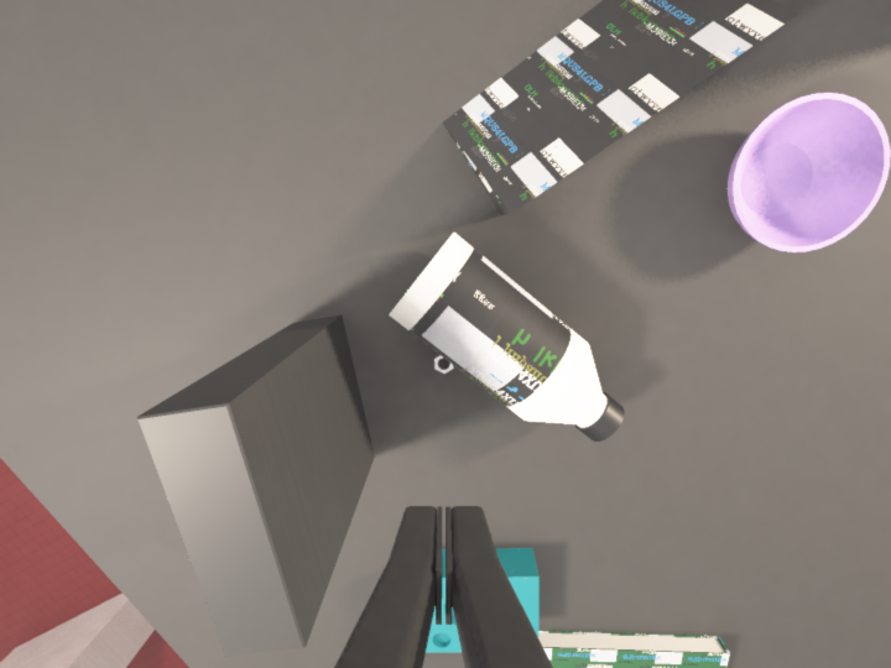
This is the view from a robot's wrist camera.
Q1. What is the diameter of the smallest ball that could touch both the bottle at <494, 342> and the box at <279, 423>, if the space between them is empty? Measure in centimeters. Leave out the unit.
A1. 4

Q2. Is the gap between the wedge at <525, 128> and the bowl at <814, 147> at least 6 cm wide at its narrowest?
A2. no

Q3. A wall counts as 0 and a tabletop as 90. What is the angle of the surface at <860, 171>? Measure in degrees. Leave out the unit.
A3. 24

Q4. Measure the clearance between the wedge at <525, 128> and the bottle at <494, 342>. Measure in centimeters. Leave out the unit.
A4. 3

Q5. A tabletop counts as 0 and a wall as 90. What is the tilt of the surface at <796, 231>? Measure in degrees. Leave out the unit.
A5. 57

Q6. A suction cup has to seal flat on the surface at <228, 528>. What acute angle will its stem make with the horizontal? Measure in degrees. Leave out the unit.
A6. 90

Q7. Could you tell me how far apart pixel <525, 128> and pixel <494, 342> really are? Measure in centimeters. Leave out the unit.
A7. 12

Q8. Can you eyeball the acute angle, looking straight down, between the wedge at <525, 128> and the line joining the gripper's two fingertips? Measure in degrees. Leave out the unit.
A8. 35

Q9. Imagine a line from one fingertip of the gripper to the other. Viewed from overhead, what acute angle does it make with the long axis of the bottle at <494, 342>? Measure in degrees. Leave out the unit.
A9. 39

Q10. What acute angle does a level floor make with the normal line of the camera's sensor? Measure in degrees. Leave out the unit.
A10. 75

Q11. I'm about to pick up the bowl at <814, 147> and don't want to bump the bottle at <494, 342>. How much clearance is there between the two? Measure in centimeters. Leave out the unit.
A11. 11

